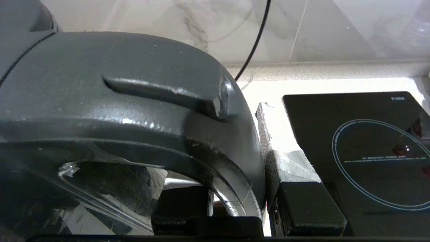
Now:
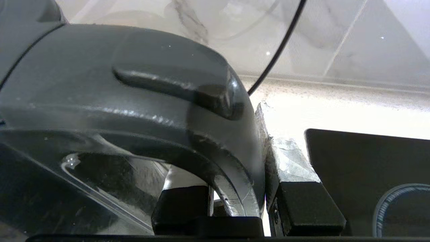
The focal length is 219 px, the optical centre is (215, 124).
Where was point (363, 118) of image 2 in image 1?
[321, 84]
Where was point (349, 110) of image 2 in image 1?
[311, 80]
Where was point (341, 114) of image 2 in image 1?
[306, 83]
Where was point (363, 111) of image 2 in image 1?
[321, 79]
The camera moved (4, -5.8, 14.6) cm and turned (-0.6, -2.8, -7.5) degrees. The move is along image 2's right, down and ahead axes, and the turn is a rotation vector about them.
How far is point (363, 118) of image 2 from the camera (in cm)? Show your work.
Same point in image 1: (321, 84)
Lens distortion: small
With the camera's turn undone = (321, 84) rotated by (0.6, 2.8, 7.5) degrees = (339, 96)
Parallax in x = 339 - 363 = -24 px
Pixels from centre = 339 - 215 = 124 px
Depth = (focal length × move right - pixels from centre × move ahead) / parallax = (219 × 4 - 124 × 14.6) / (-24) = (876 - 1810.4) / (-24) = -934.4 / (-24) = 38.9 cm
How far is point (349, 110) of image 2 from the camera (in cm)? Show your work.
Same point in image 1: (311, 80)
Lens distortion: small
With the camera's turn undone = (311, 80) rotated by (0.6, 2.8, 7.5) degrees = (329, 91)
Parallax in x = 329 - 349 = -20 px
Pixels from centre = 329 - 215 = 114 px
Depth = (focal length × move right - pixels from centre × move ahead) / parallax = (219 × 4 - 114 × 14.6) / (-20) = (876 - 1664.4) / (-20) = -788.4 / (-20) = 39.4 cm
